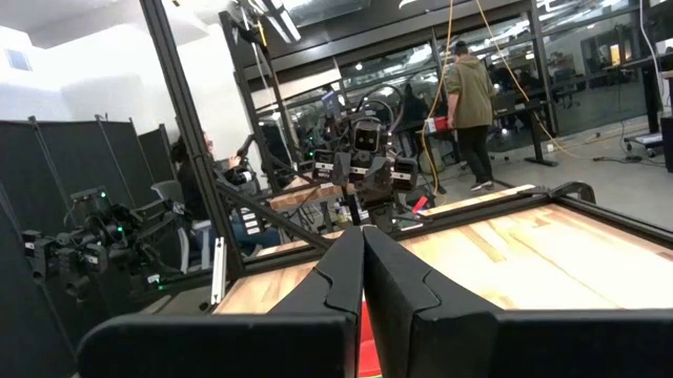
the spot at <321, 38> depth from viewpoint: 3.59 m
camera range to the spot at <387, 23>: 3.57 m
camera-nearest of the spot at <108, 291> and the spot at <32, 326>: the spot at <32, 326>
